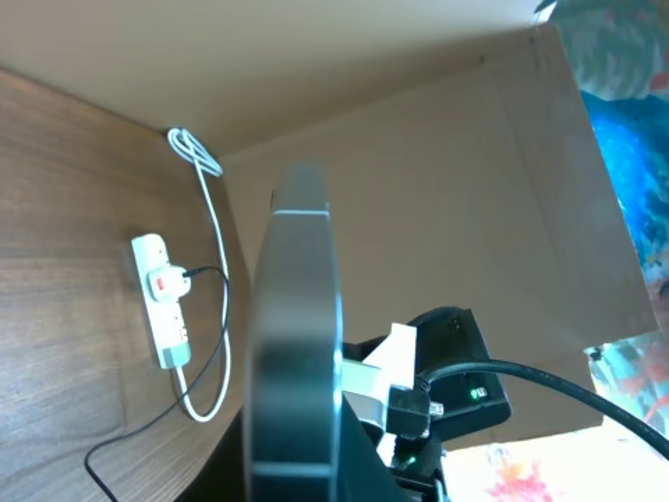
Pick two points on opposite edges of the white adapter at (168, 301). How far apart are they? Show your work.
True size: about 20.4 cm
Edge pixels: (154, 234), (183, 365)
Size in the image = sqrt((183 - 154)^2 + (365 - 234)^2) = 134 px
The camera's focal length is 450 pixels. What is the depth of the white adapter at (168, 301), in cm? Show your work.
Depth = focal length * true size / size in the image = 450 * 20.4 / 134 = 68.5 cm
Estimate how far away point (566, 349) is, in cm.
87.9
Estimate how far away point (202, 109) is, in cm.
81.5
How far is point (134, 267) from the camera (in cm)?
66.5
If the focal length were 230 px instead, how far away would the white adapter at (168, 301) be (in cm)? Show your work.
Depth = focal length * true size / size in the image = 230 * 20.4 / 134 = 35.0 cm
